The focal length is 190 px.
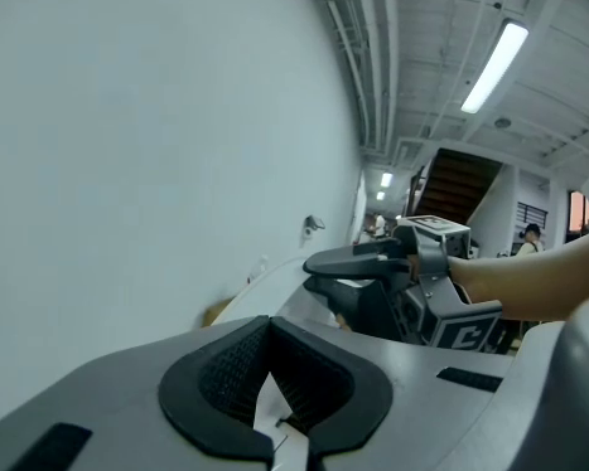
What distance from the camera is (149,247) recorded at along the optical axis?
39.2 cm

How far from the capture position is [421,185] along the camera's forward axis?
3.858 m

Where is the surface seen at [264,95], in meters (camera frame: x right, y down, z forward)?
(-0.104, -0.553, 0.635)

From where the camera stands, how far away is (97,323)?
0.288 meters

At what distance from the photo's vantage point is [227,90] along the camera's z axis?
0.474m

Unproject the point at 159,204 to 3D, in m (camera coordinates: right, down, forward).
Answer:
(-0.327, -0.073, 0.392)

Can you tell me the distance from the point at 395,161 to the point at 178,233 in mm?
4471

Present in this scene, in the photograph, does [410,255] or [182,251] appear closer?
[410,255]

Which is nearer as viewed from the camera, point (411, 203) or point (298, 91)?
point (298, 91)

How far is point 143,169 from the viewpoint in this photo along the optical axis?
13.01 inches

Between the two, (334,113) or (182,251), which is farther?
(334,113)

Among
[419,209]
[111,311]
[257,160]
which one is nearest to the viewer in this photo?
[111,311]

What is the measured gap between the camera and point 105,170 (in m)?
0.256

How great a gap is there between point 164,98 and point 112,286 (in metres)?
0.461

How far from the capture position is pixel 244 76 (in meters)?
0.512

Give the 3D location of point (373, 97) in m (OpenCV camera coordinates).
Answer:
(0.954, -1.544, 1.837)

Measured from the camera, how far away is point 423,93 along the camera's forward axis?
1.877 meters

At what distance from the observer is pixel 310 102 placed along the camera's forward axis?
3.391ft

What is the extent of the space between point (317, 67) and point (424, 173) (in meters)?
3.809

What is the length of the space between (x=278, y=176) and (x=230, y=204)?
34.4 cm

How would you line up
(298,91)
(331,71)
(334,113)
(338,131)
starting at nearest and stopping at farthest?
1. (298,91)
2. (331,71)
3. (334,113)
4. (338,131)

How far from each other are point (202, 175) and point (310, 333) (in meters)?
0.531

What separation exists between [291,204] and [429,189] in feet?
12.767
